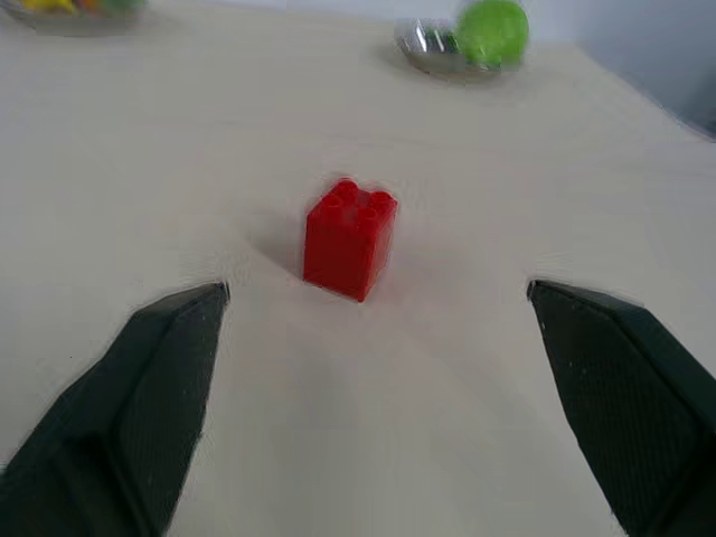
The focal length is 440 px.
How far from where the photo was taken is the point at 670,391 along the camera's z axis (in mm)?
60

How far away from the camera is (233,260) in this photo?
0.220m

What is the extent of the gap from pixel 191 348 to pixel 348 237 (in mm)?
108

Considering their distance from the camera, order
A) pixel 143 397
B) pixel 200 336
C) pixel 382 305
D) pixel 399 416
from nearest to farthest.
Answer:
pixel 143 397 < pixel 200 336 < pixel 399 416 < pixel 382 305

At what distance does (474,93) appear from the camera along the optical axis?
0.450m

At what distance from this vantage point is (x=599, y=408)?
75mm

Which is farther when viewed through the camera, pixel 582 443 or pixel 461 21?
pixel 461 21

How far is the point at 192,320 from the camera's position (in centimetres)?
8.1

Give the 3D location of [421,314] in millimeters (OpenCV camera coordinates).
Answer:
(31, 21, 199)

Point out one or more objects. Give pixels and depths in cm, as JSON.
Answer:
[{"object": "red cube", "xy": [349, 239], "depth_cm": 18.2}]

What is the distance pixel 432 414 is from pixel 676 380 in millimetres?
100

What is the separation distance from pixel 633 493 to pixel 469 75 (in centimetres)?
48.8

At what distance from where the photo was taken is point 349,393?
16.1cm

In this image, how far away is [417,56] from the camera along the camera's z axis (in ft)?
1.590

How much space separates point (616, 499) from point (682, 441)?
0.061 ft

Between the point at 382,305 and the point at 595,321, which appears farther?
the point at 382,305

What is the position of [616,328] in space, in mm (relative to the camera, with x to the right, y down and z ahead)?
(43, 10, 71)

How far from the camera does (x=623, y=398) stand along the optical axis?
6.9cm
